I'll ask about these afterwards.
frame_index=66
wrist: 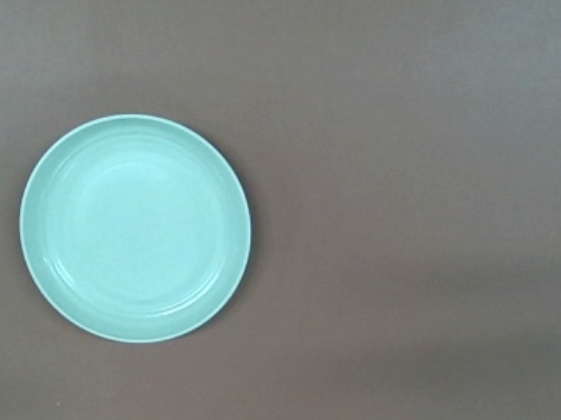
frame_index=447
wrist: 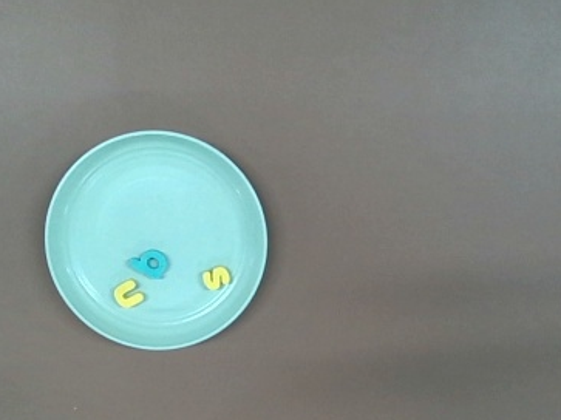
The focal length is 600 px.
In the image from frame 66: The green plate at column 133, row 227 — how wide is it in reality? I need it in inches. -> Somewhere near 7.9 inches.
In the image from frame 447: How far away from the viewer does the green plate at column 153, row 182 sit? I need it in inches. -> Around 21.3 inches.
